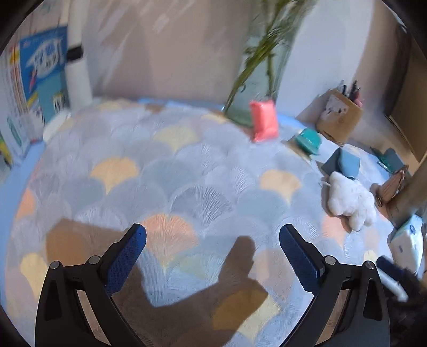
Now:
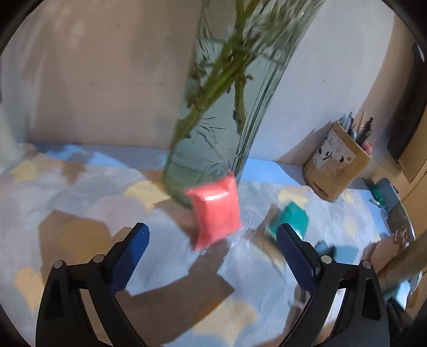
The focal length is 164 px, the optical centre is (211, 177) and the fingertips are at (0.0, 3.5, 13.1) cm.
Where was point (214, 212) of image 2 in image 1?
[265, 116]
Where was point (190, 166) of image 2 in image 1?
[242, 109]
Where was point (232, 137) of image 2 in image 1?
[266, 87]
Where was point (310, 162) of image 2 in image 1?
[319, 119]
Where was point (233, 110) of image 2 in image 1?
[267, 70]
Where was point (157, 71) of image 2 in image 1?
[219, 51]
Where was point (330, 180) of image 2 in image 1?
[335, 127]
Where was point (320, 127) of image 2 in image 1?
[322, 93]
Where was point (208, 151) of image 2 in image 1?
[253, 97]
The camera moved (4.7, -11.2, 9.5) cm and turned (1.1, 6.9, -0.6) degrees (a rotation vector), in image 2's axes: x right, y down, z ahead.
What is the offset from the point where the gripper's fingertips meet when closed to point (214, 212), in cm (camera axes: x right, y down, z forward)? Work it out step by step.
In image 1: (265, 116)
Lens distortion: too large to triangulate
Estimated depth ≈ 12.4 cm
Right of the camera = (x - centre x) * depth / focal length = (214 - 211) * 12.4 / 164 = 0.2 cm
Down from the camera = (y - centre y) * depth / focal length = (212 - 177) * 12.4 / 164 = 2.6 cm
Offset = (right, down, depth) - fingertips = (0.2, 2.6, 12.4) - (0.0, 3.5, 13.1) = (0.2, -0.9, -0.7) cm
Between the fingers? yes
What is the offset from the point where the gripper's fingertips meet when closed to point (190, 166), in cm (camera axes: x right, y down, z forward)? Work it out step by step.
In image 1: (242, 109)
Lens distortion: too large to triangulate
Estimated depth ≈ 16.8 cm
Right of the camera = (x - centre x) * depth / focal length = (190 - 211) * 16.8 / 164 = -2.2 cm
Down from the camera = (y - centre y) * depth / focal length = (166 - 177) * 16.8 / 164 = -1.1 cm
Offset = (right, down, depth) - fingertips = (-2.2, -1.1, 16.8) - (0.0, 3.5, 13.1) = (-2.2, -4.6, 3.7) cm
Between the fingers? no
